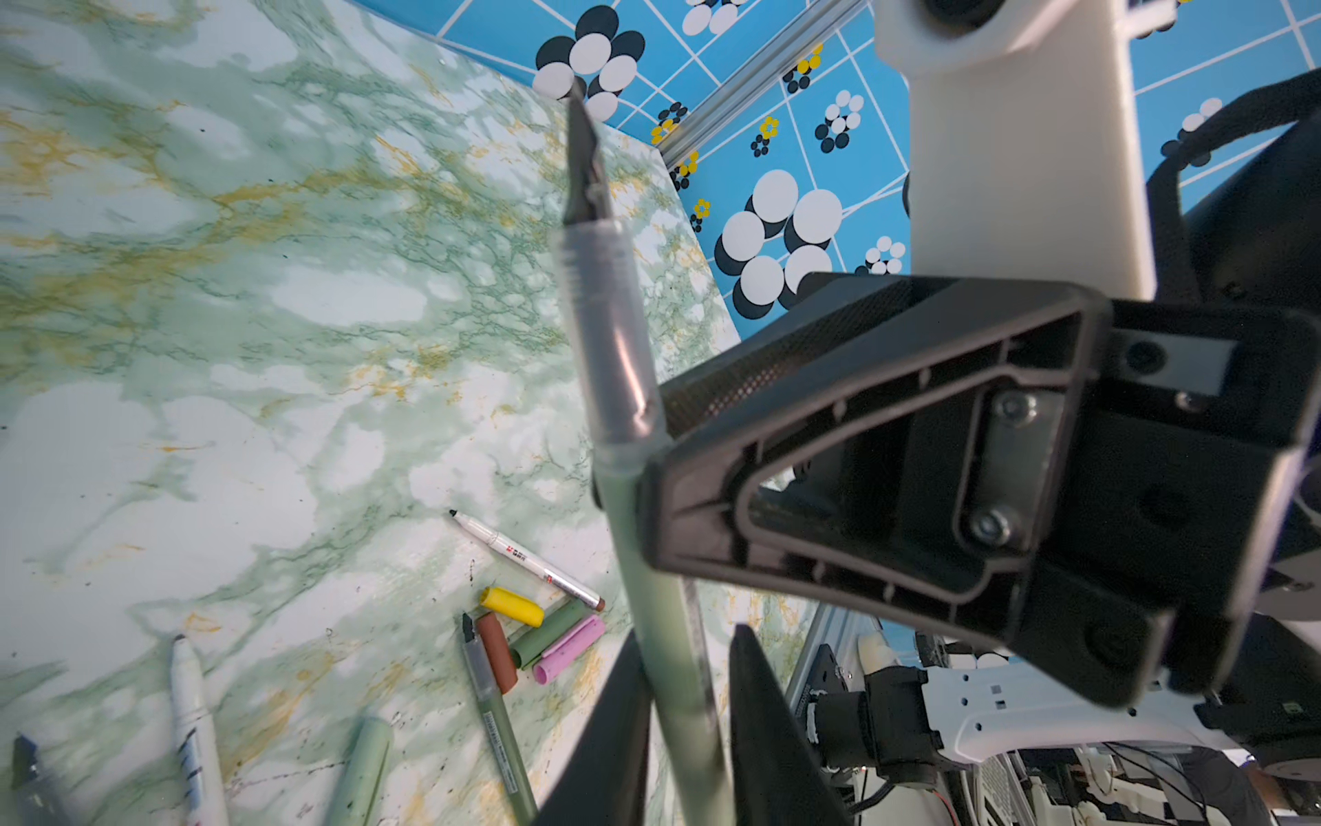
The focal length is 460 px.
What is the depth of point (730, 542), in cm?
6.6
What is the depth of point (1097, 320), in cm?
7.7
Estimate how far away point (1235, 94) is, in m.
0.515
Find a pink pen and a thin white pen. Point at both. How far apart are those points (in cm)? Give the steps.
Pink pen: pixel (561, 652), depth: about 30.4 cm
Thin white pen: pixel (488, 535), depth: about 29.5 cm
Offset across the image: about 8.7 cm
Depth offset = 30.4 - 29.5 = 0.9 cm
Distance = sqrt(offset across the image^2 + depth offset^2) = sqrt(8.7^2 + 0.9^2) = 8.7 cm
